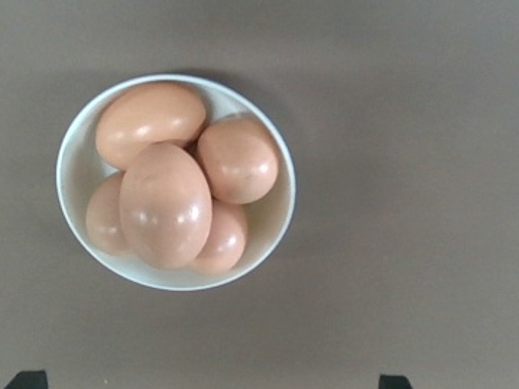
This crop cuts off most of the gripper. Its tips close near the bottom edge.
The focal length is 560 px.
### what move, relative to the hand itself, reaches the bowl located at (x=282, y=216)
Right by 26 millimetres, up by 28 millimetres, forward by 132 millimetres.

